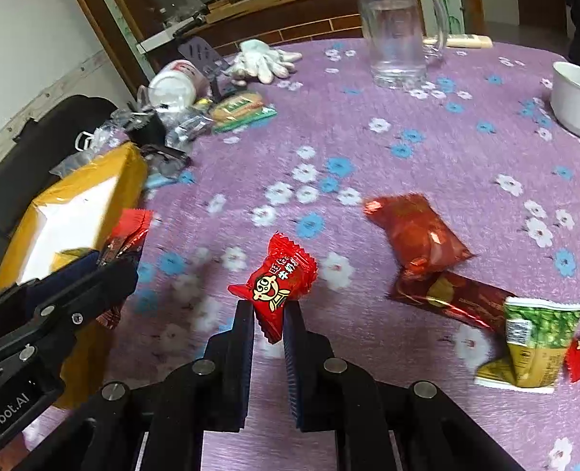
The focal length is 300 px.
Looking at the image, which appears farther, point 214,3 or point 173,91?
point 214,3

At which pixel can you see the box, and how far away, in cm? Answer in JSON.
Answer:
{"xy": [75, 210], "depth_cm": 35.3}

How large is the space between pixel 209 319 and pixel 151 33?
155.3cm

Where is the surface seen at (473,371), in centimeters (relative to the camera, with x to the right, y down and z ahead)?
(10.1, 7.3, 12.7)

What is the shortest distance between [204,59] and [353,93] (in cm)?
23.8

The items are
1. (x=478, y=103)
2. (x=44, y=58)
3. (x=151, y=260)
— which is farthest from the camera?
(x=44, y=58)

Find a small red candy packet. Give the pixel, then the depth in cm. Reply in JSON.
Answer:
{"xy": [275, 285], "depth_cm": 11.9}

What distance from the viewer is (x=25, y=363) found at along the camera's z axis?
56 mm

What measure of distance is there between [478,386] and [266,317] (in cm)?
12.2

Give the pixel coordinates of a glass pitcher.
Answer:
(395, 32)

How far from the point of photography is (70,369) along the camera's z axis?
0.148 m

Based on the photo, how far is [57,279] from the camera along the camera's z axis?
4.70 inches

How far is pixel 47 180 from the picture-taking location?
3.052ft

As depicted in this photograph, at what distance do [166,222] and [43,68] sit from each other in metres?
1.663

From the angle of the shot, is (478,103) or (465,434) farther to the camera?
(478,103)

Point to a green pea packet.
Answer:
[534,342]

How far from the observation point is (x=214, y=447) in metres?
0.135

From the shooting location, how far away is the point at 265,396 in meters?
0.152

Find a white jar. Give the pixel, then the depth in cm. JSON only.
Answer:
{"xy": [174, 85], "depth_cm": 42.8}

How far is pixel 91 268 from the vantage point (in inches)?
5.33

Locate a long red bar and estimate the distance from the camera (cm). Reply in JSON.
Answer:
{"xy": [450, 297], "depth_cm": 14.7}

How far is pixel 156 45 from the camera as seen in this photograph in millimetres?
1063

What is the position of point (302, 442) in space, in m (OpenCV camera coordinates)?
(0.009, 0.110, 0.130)
